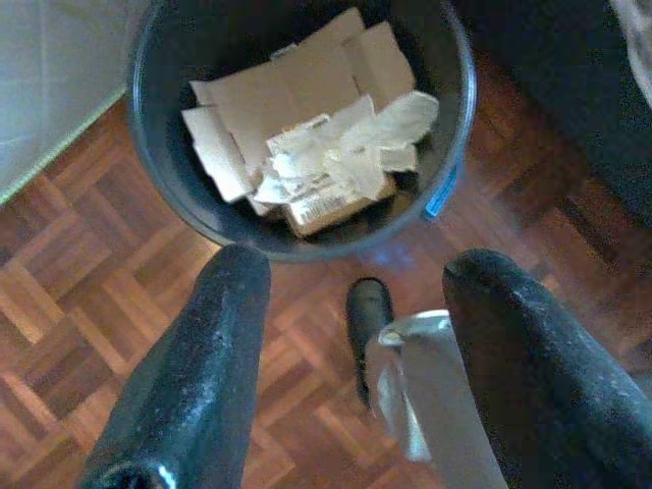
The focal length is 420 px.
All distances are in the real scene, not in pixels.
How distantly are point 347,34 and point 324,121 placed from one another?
9.5 centimetres

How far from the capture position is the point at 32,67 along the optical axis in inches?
19.06

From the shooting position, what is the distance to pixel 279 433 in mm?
627

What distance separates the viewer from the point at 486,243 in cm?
61.9

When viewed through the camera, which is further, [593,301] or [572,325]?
[593,301]

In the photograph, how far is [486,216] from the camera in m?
0.620

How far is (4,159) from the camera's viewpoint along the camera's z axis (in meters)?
0.571

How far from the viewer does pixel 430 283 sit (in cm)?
62.4

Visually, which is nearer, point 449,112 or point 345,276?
point 449,112

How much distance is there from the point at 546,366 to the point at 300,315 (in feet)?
1.908

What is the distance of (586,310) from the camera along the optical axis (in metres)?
0.610

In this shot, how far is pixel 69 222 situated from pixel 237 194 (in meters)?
0.369

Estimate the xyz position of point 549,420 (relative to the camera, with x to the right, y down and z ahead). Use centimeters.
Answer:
(3.4, 2.7, 6.2)

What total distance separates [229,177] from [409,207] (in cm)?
21.2

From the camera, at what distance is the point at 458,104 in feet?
1.115

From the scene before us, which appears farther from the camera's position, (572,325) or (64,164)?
(64,164)

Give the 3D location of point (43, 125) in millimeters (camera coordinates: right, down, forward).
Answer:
(-398, -166, 572)

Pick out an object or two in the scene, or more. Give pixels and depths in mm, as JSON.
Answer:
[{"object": "floor", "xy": [92, 305], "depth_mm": 643}]
